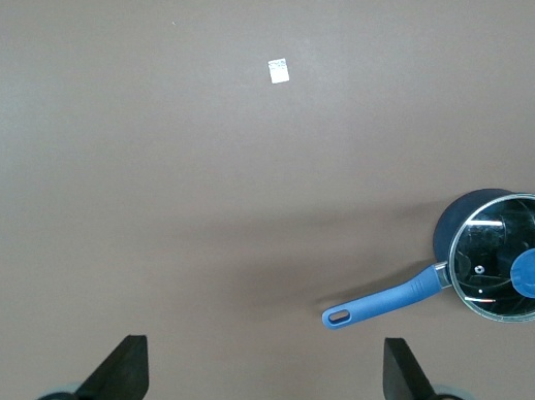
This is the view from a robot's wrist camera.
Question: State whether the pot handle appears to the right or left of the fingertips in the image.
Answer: right

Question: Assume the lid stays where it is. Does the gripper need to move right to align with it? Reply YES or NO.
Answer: YES

